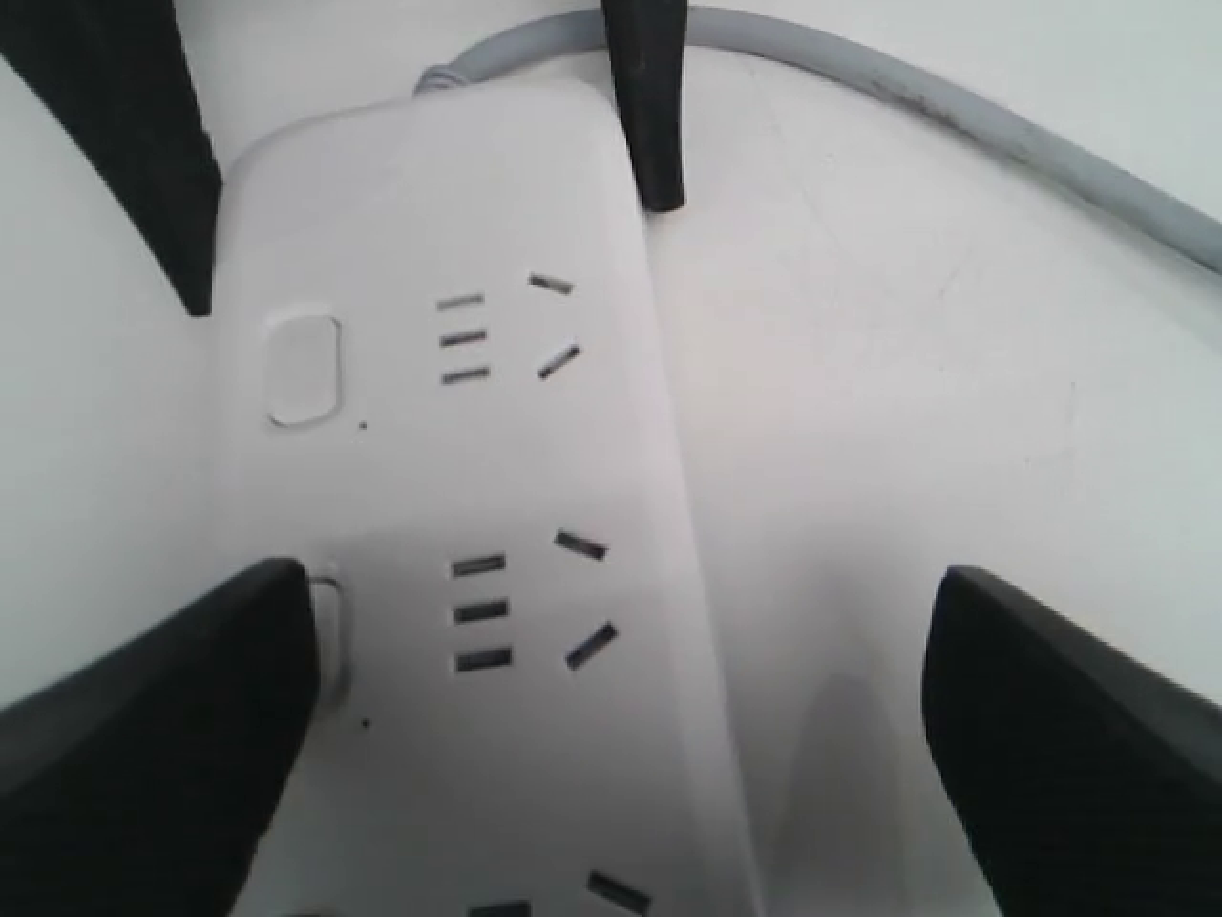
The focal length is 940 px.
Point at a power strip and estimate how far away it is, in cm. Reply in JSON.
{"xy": [447, 425], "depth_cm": 12.8}
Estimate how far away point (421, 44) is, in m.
0.188
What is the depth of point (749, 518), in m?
0.145
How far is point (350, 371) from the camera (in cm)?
13.3
